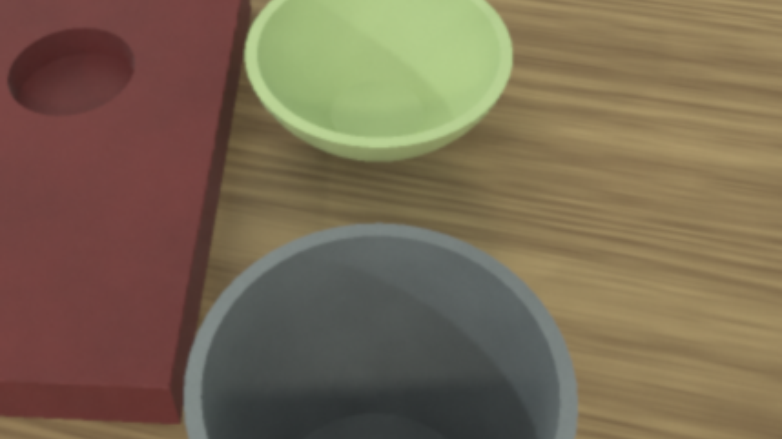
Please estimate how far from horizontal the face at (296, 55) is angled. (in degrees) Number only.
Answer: 51
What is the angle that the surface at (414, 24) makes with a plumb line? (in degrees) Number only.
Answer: 38
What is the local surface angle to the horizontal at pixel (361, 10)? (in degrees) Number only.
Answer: 55
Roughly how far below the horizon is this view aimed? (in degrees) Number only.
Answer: 53
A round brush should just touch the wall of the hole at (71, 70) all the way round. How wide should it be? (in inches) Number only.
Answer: 2.1
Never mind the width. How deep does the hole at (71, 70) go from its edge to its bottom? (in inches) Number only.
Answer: 0.6
